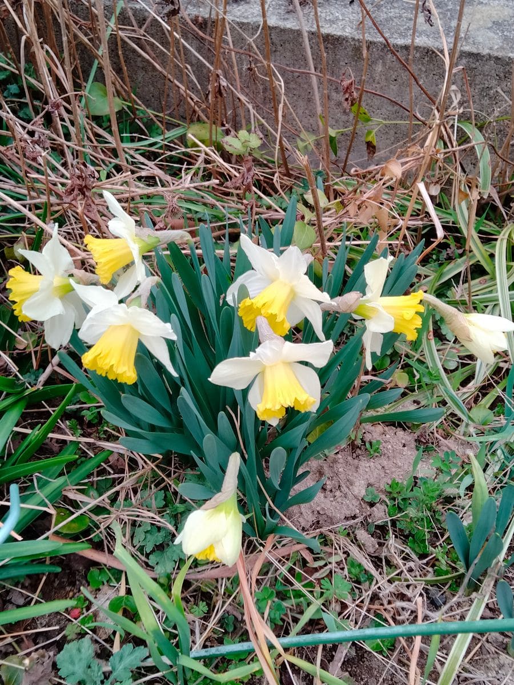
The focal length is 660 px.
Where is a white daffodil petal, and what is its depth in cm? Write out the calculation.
Location: (236, 372)
Opposite edges: (209, 379), (263, 365)
Size in pixels = sqrt((263 - 209)**2 + (379 - 365)**2) = 56 px
True size ~ 3.6 cm
Distance = focal length * true size / size in pixels = 660 * 3.6 / 56 = 42.4 cm
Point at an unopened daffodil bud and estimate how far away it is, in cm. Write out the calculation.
Location: (216, 523)
Opposite edges: (203, 559), (237, 455)
Size in pixels = sqrt((237 - 203)**2 + (559 - 455)**2) = 109 px
True size ~ 7.0 cm
Distance = focal length * true size / size in pixels = 660 * 7.0 / 109 = 42.4 cm
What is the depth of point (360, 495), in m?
0.61
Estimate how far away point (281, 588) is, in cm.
53.9
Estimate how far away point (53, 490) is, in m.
0.58
